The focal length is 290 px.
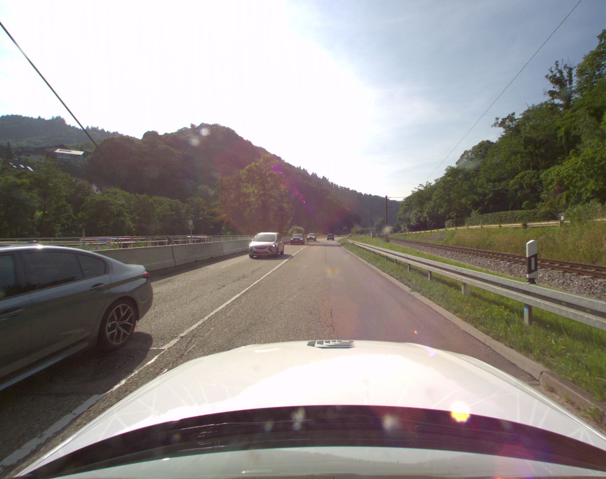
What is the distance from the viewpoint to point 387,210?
4690 centimetres

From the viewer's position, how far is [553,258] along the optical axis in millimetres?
14078

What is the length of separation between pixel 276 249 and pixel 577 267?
15.4 m

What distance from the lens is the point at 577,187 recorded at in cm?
1750

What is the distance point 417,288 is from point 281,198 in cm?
6412

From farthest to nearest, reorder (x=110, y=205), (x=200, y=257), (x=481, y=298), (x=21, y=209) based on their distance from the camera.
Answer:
(x=110, y=205) > (x=21, y=209) > (x=200, y=257) > (x=481, y=298)

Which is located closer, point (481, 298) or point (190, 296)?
point (481, 298)

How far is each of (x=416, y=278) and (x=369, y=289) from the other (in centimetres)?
173

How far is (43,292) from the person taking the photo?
302 cm

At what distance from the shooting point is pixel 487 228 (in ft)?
78.9

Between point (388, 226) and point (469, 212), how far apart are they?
12904 mm

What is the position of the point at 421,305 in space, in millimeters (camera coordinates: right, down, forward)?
(2491, 1352, 5816)

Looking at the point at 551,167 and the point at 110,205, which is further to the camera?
the point at 110,205

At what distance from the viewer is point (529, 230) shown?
18672mm

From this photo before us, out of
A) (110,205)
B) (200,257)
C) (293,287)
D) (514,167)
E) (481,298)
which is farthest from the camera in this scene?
(110,205)

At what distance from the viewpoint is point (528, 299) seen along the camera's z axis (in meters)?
3.97

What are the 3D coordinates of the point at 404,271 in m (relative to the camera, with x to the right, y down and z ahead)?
(3.53, 1.09, 9.66)

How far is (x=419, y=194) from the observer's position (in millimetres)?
68964

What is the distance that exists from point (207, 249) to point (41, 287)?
13770 mm

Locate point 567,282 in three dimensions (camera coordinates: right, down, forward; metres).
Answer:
(8.00, 1.29, 8.04)

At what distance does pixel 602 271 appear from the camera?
9489mm

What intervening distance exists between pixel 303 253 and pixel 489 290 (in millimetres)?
18106
